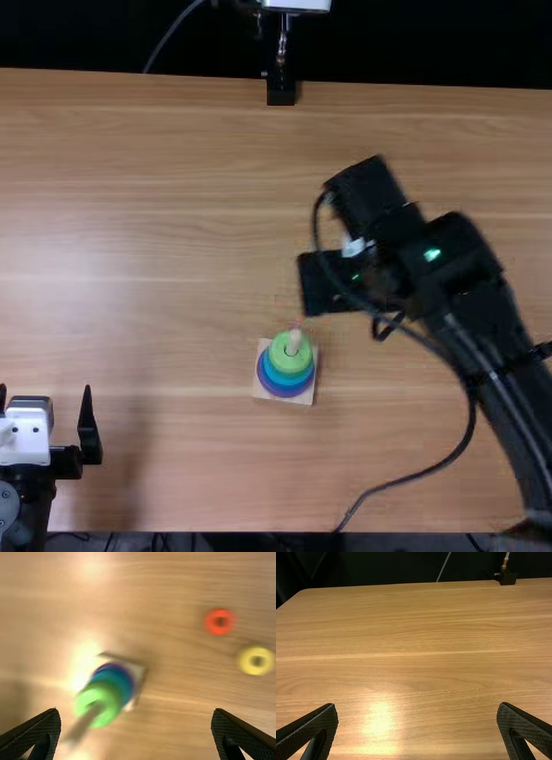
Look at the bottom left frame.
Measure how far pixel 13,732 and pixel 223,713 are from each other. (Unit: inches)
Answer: 3.7
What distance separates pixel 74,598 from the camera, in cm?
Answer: 29.8
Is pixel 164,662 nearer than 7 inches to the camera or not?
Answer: No.
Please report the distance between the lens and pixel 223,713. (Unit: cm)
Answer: 8.4
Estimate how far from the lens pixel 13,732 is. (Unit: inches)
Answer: 2.6
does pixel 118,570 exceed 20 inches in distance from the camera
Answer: No.
